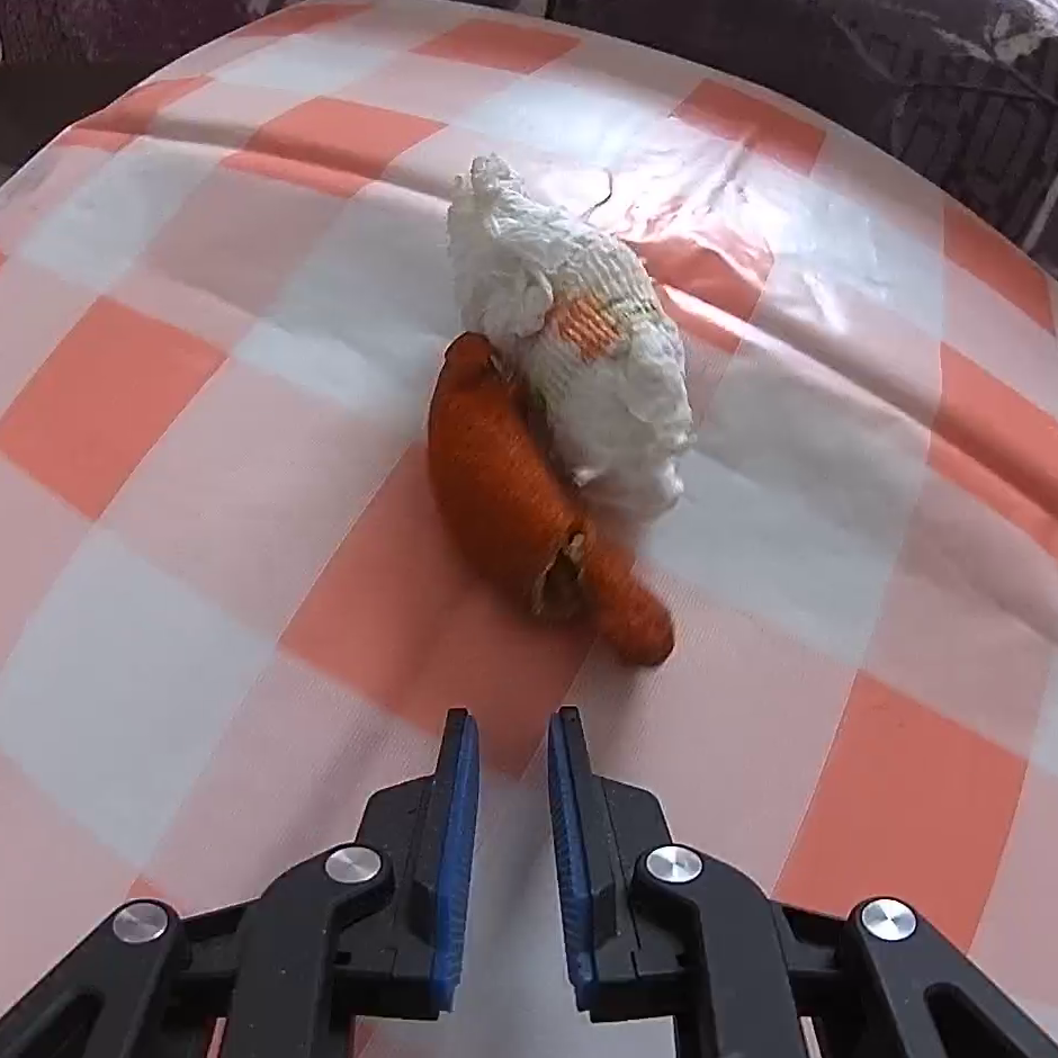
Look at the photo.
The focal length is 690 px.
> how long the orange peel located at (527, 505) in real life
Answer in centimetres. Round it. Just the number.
6
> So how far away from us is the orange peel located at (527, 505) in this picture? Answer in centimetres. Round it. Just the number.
13
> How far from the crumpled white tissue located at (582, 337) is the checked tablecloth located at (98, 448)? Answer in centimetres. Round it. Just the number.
12
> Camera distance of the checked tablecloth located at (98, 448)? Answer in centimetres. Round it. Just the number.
15
